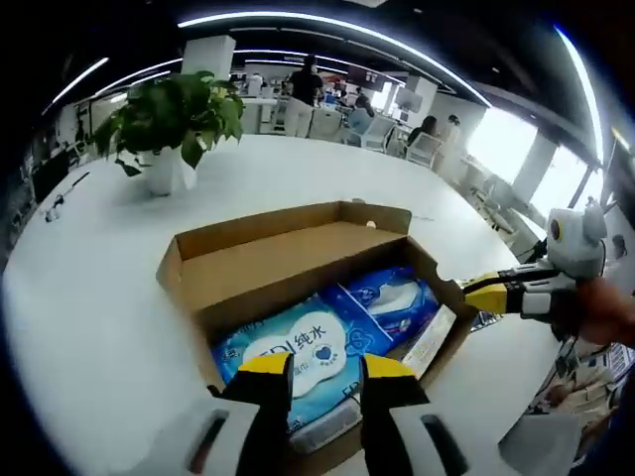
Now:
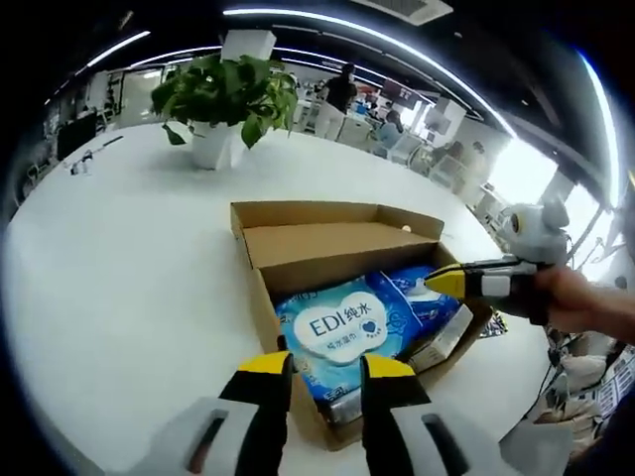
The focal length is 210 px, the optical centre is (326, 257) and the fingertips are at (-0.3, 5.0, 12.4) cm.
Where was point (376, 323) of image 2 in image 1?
[331, 348]
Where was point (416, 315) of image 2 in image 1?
[383, 329]
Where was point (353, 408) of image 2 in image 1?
[314, 438]
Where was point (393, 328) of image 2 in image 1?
[354, 350]
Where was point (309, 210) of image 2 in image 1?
[258, 225]
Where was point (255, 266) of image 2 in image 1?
[190, 310]
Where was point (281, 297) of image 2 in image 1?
[225, 332]
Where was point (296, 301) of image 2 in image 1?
[242, 334]
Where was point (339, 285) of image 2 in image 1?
[289, 308]
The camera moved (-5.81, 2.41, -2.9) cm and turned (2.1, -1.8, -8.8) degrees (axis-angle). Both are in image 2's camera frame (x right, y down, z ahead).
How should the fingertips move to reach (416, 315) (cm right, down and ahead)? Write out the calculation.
In image 1: (383, 329)
Lens distortion: too large to triangulate
Depth by eye ≈ 24.5 cm
Right of the camera ≈ 11.5 cm
Down from the camera ≈ 7.5 cm
From the fingertips = (right, down, depth) - fingertips = (11.5, 7.5, 24.5) - (-0.3, 5.0, 12.4) = (11.8, 2.5, 12.1) cm
Would the fingertips close on that exact spot? no
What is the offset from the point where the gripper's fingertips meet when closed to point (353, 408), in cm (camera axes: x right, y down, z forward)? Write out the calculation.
In image 1: (314, 438)
Lens distortion: too large to triangulate
Depth by eye ≈ 15.9 cm
Right of the camera ≈ 2.5 cm
Down from the camera ≈ 14.2 cm
From the fingertips = (right, down, depth) - fingertips = (2.5, 14.2, 15.9) - (-0.3, 5.0, 12.4) = (2.8, 9.2, 3.5) cm
Would the fingertips close on that exact spot? no
